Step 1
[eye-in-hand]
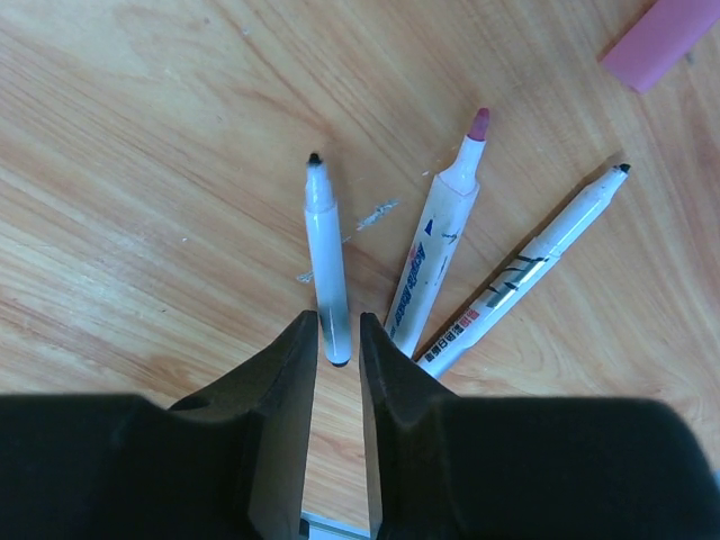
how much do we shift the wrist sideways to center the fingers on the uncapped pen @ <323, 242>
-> Left 3mm
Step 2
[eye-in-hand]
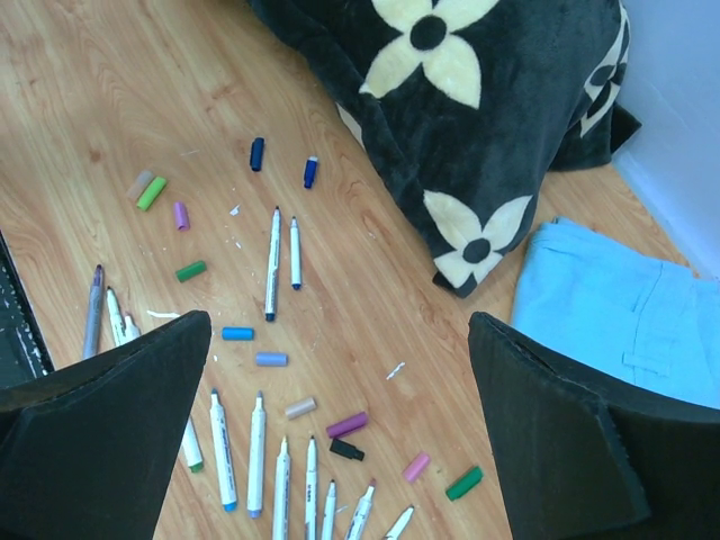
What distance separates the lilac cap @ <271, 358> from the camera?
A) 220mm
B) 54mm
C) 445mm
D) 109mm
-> C)
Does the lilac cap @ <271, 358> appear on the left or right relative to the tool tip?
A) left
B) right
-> A)
